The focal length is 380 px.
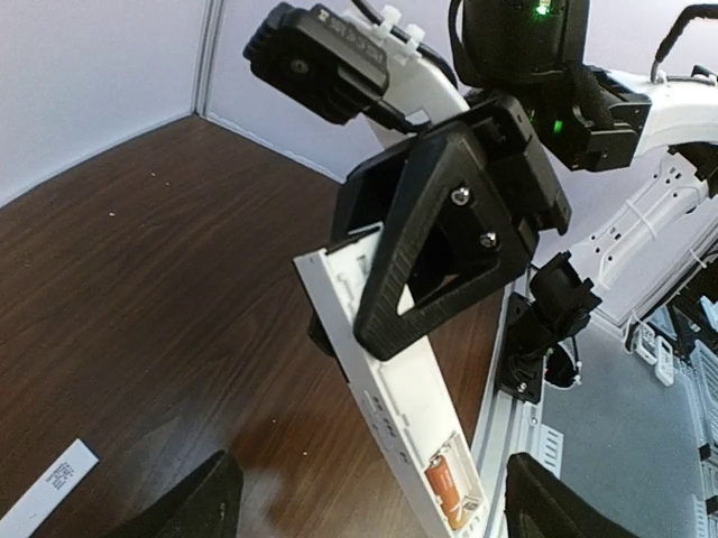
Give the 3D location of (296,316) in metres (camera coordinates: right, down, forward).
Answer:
(-0.083, 0.041, 0.426)

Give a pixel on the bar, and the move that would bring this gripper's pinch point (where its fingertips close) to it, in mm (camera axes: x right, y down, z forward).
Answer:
(395, 387), offset (8, -16, 33)

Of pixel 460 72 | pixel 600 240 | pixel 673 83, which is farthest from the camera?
pixel 600 240

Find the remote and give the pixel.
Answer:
[54,484]

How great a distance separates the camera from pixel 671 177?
1.044 ft

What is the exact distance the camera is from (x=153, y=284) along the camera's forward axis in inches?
15.15

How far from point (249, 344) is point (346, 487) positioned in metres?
0.17

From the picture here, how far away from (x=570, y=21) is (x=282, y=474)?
0.39m

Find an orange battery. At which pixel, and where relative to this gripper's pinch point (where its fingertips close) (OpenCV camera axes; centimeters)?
(443, 490), offset (3.0, 3.3, 4.4)

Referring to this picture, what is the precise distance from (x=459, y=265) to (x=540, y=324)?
362mm

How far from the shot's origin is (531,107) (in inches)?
7.49

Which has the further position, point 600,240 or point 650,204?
point 600,240

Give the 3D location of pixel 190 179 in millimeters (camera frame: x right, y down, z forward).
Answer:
(-280, -158, 533)

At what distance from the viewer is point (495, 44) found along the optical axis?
15.8cm

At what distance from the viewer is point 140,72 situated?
0.53m

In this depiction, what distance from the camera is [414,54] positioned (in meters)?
0.13

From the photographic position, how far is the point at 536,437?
40.6cm

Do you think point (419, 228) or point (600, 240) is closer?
point (419, 228)

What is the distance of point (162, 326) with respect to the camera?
353 millimetres

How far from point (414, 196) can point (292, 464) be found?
0.28 metres
